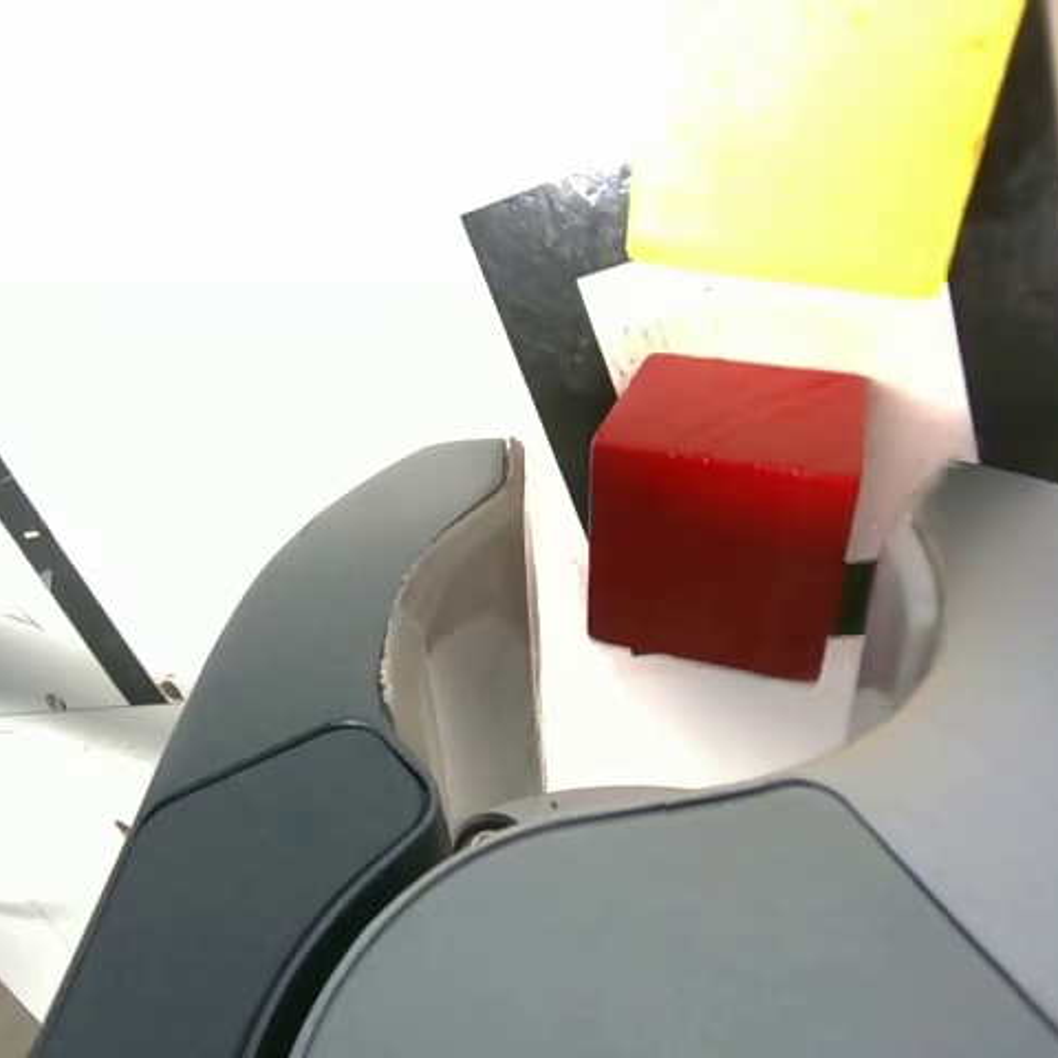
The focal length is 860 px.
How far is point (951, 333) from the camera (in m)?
0.145
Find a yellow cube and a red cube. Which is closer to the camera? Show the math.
Yellow cube: pixel (823, 133), depth ≈ 10.4 cm
Red cube: pixel (724, 516), depth ≈ 13.0 cm
Compare the depths: 10.4 < 13.0
Answer: yellow cube
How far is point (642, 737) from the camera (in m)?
0.218
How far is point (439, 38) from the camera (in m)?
0.150
